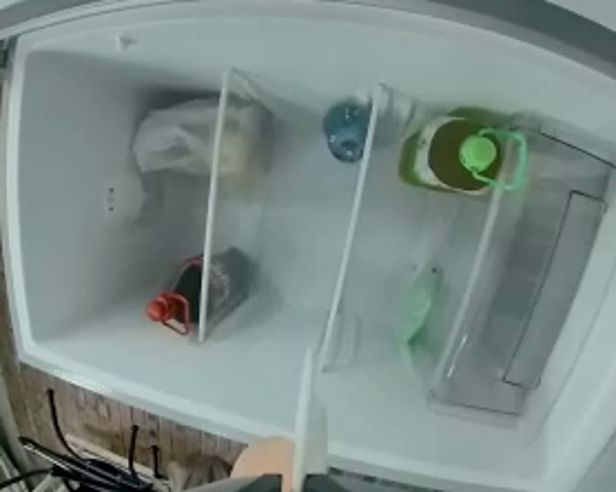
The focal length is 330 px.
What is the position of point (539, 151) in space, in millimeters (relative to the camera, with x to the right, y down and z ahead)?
(267, -119, 356)

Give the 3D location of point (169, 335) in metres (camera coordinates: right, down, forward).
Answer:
(-0.228, 0.141, 0.509)

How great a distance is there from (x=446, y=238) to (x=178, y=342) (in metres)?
0.510

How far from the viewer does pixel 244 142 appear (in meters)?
0.577

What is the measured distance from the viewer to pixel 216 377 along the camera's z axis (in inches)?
16.60

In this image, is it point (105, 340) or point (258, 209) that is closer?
point (105, 340)

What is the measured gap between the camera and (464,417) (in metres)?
0.410

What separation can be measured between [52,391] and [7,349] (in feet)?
3.188

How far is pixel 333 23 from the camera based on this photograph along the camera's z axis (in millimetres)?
279

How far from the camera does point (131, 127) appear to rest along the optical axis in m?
0.545

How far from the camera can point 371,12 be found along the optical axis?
25.1cm

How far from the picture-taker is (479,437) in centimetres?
37.7

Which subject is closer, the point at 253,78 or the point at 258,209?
the point at 253,78

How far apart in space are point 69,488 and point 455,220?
1.129 m

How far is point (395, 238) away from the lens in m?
0.709

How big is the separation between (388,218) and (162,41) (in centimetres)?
51.5

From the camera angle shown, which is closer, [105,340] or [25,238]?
[25,238]

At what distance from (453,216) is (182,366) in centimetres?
52.6

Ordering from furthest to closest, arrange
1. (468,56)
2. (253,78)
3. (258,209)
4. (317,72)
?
(258,209), (253,78), (317,72), (468,56)

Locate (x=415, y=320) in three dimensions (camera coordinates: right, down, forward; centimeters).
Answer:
(20.1, 13.3, 59.9)

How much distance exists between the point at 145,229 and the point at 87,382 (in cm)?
33.5

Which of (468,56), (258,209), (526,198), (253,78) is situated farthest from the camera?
(258,209)

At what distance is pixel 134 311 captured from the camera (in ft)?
1.856
